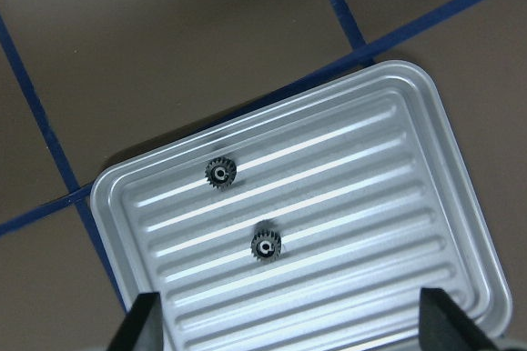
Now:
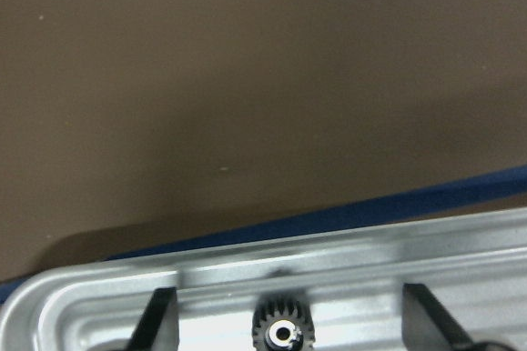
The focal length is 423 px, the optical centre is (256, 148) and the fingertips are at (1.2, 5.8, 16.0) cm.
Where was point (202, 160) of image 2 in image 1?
[168, 102]
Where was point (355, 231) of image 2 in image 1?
[246, 114]
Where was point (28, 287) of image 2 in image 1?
[101, 177]
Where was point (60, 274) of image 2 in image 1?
[114, 168]
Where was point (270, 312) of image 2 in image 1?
[214, 166]
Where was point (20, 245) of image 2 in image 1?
[93, 162]
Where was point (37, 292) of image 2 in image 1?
[106, 179]
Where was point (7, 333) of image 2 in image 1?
[96, 201]
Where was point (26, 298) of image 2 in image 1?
[102, 183]
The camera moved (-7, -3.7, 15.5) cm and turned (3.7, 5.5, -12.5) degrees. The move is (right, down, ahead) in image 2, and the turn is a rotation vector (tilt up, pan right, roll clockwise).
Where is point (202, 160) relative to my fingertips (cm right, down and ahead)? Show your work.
In image 1: (168, 102)
Lens distortion: small
Corrected for the turn = (168, 102) rotated by (-3.7, -5.5, 12.5) degrees = (135, 106)
Disparity in x = 135 - 202 = -67 px
Pixels from centre = 135 - 256 = -121 px
Depth = (focal length * move right - pixels from centre * move ahead) / disparity = (423 * (-7) - (-121) * 15.5) / (-67) = (-2961 - (-1875.5)) / (-67) = -1085.5 / (-67) = 16.2 cm
Right of the camera = (x - centre x) * depth / focal length = (202 - 256) * 16.2 / 423 = -2.1 cm
Down from the camera = (y - centre y) * depth / focal length = (160 - 148) * 16.2 / 423 = 0.5 cm
Offset = (right, down, depth) - fingertips = (-2.1, 0.5, 16.2) - (1.2, 5.8, 16.0) = (-3.3, -5.3, 0.2) cm
Between the fingers? no
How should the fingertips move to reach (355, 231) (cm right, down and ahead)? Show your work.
In image 1: (246, 114)
Lens distortion: small
Corrected for the turn = (246, 114) rotated by (-3.7, -5.5, 12.5) degrees = (210, 135)
Disparity in x = 210 - 355 = -145 px
Pixels from centre = 210 - 256 = -46 px
Depth = (focal length * move right - pixels from centre * move ahead) / disparity = (423 * (-7) - (-46) * 15.5) / (-145) = (-2961 - (-713)) / (-145) = -2248 / (-145) = 15.5 cm
Right of the camera = (x - centre x) * depth / focal length = (355 - 256) * 15.5 / 423 = 3.6 cm
Down from the camera = (y - centre y) * depth / focal length = (231 - 148) * 15.5 / 423 = 3.0 cm
Offset = (right, down, depth) - fingertips = (3.6, 3.0, 15.5) - (1.2, 5.8, 16.0) = (2.4, -2.8, -0.5) cm
Between the fingers? no
